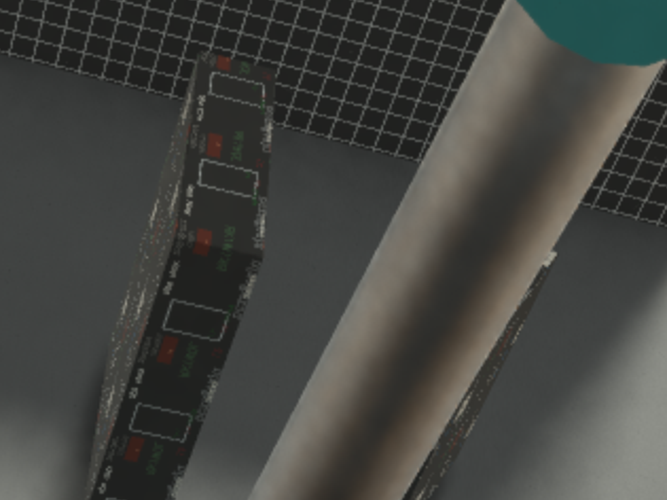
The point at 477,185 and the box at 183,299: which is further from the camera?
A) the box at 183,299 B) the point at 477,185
A) the box at 183,299
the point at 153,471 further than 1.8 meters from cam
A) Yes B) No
B) No
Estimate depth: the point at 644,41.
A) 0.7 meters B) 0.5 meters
A) 0.7 meters
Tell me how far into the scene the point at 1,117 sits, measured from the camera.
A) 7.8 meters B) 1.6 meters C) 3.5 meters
B) 1.6 meters
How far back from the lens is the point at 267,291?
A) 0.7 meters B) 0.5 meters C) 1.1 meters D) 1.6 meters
D) 1.6 meters
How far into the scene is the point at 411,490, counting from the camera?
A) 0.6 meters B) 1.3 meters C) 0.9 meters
B) 1.3 meters
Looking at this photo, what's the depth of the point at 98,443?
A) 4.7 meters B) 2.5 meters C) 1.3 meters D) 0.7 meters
C) 1.3 meters
